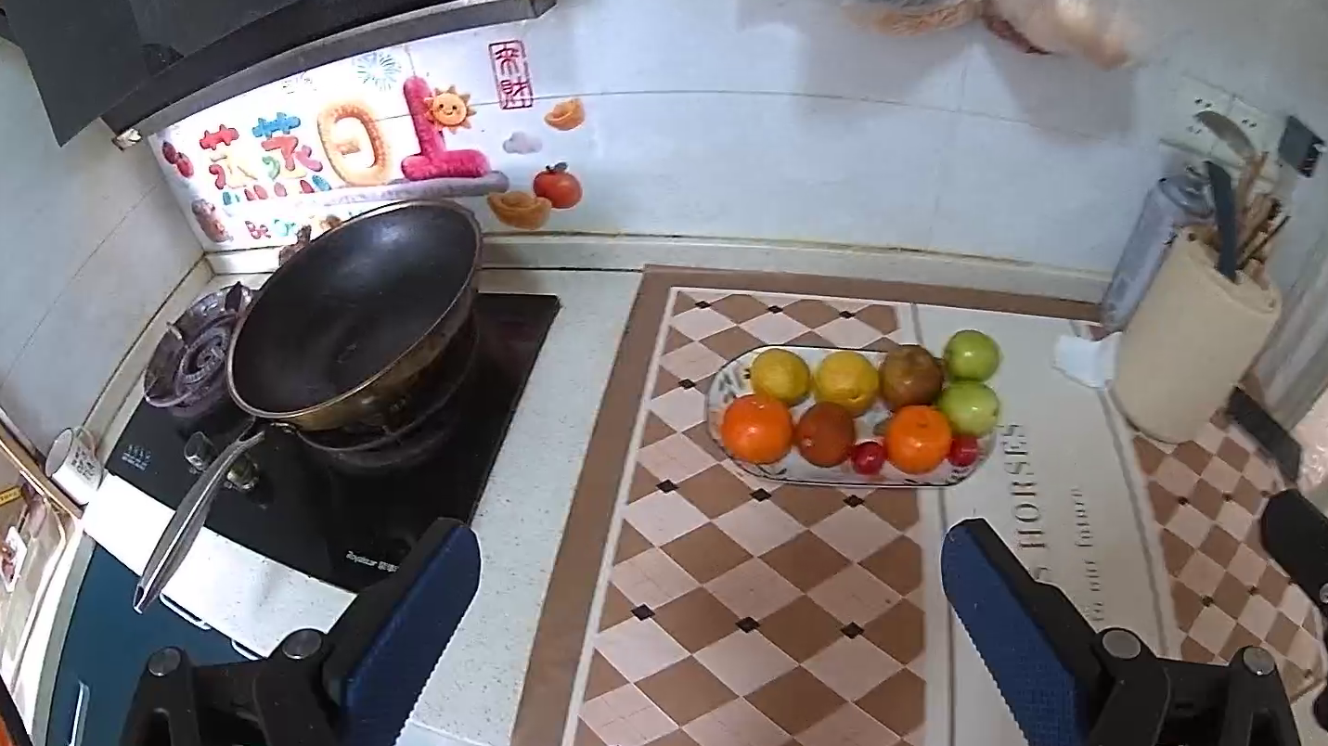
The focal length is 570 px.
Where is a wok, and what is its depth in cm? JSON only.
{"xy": [366, 306], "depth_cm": 57.9}
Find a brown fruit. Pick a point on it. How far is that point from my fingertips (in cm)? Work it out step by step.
Where the fingertips would meet: pixel (707, 504), depth ≈ 13.1 cm
Brown fruit: pixel (824, 431), depth ≈ 46.9 cm
Forward = object depth - fingertip depth = 46.9 - 13.1 = 33.8 cm
Right of the fingertips ≈ 9.8 cm
Down from the fingertips ≈ 2.9 cm
Total distance = √(forward² + right² + down²) = √(33.8² + 9.8² + 2.9²) = 35.3 cm
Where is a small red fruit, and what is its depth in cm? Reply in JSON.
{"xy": [870, 456], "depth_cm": 47.7}
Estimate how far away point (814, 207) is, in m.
0.630
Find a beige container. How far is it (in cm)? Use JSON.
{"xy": [1195, 335], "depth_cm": 41.1}
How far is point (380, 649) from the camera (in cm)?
6.9
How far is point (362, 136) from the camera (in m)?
0.599
